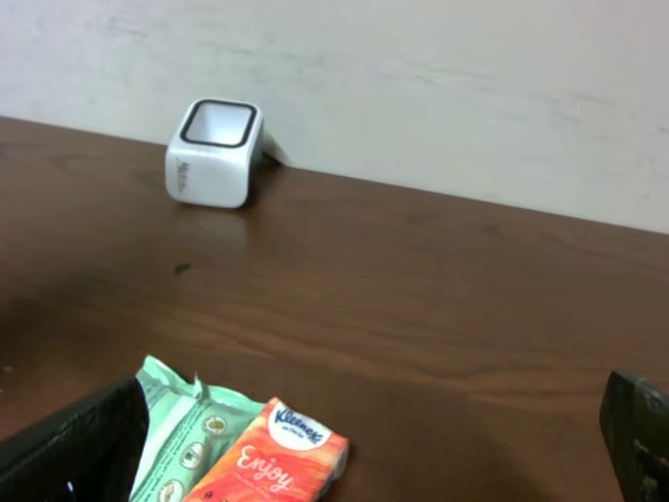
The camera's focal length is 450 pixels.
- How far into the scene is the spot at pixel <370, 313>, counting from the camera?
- Somewhere near 0.374 m.
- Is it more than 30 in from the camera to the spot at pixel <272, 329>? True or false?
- False
